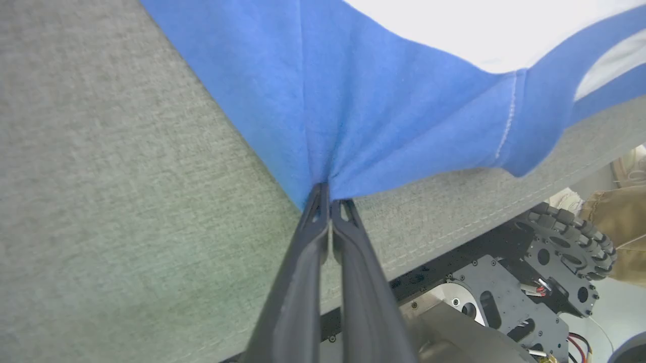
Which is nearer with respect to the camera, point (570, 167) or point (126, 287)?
point (126, 287)

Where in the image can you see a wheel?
(570,237)

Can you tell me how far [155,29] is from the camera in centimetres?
8.7

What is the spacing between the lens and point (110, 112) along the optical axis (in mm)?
85

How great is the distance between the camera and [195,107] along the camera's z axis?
0.091 m

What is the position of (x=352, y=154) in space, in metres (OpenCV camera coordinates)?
(0.012, -0.008, 0.105)

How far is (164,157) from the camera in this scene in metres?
0.090

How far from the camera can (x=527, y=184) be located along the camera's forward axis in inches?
6.26

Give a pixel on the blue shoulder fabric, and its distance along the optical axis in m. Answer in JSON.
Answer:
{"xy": [353, 126], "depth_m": 0.104}

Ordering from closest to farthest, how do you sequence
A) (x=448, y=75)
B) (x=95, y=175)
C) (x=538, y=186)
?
1. (x=95, y=175)
2. (x=448, y=75)
3. (x=538, y=186)

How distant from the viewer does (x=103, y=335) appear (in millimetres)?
94

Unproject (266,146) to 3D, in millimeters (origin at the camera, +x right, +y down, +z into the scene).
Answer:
(-23, -11, 100)

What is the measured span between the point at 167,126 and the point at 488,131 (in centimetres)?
14.2

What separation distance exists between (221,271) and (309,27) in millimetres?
106

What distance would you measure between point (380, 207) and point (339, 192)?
0.034m

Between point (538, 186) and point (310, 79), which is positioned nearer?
point (310, 79)

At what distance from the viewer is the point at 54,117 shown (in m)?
0.081

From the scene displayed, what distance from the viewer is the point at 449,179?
13.6 cm
